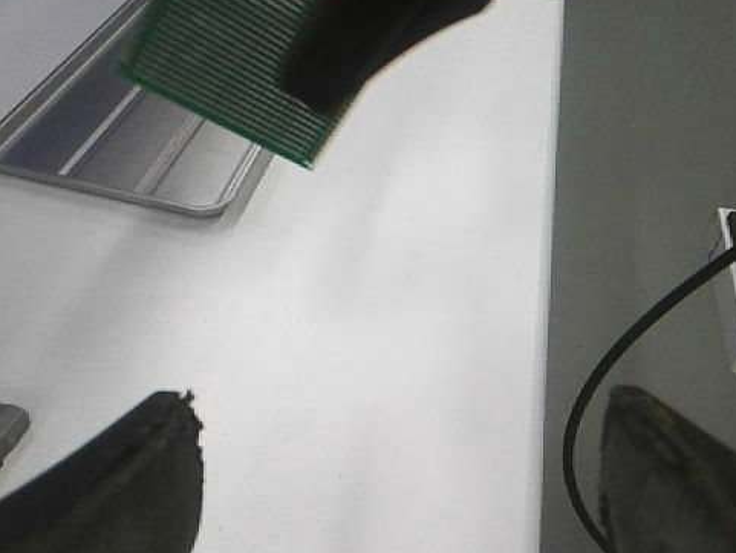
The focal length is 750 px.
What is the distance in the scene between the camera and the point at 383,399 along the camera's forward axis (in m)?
0.348

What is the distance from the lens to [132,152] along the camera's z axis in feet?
1.479

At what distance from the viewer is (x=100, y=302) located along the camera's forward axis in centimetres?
37.2

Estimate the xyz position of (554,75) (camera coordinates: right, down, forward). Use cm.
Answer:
(14.3, -15.4, 57.2)

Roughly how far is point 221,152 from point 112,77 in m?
0.107

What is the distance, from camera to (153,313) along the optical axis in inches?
14.61

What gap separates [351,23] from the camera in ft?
0.835

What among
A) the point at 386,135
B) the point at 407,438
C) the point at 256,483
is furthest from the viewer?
the point at 386,135

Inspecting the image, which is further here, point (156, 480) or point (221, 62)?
point (221, 62)

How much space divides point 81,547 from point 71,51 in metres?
0.512

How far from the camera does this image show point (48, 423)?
0.324 metres

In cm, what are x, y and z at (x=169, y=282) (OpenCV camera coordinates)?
(-10.1, 0.3, 38.6)

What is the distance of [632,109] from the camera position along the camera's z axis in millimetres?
1950

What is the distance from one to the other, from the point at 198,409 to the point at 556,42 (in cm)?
43.7

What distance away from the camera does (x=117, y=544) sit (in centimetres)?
8.5

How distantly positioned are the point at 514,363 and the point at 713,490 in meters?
0.292

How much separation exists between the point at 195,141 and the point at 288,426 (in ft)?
0.694

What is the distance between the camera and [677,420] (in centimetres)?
9.6

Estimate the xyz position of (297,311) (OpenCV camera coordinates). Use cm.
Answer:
(-3.5, 1.8, 38.0)

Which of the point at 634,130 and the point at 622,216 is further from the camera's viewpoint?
the point at 634,130

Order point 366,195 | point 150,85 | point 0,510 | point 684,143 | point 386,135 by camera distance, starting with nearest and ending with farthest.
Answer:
point 0,510 → point 150,85 → point 366,195 → point 386,135 → point 684,143

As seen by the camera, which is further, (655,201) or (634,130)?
(634,130)

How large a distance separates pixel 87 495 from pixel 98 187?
0.368 meters
